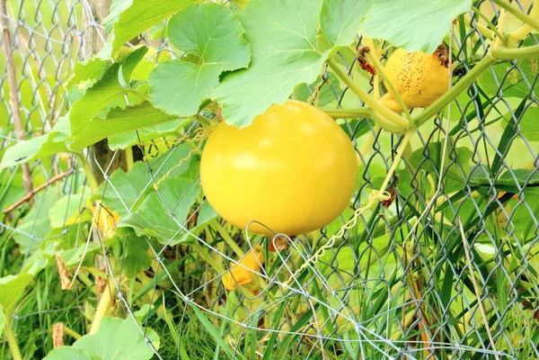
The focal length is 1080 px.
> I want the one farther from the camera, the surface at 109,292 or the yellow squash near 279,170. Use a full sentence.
Seen from the camera, of the surface at 109,292 and the yellow squash near 279,170 the further one is the surface at 109,292.
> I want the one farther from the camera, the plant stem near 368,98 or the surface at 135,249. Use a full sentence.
Seen from the camera, of the plant stem near 368,98 and the surface at 135,249 the further one is the surface at 135,249.
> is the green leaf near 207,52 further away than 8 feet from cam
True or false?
false
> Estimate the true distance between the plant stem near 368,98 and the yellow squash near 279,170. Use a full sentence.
The distance of the plant stem near 368,98 from the yellow squash near 279,170 is about 0.5 feet.
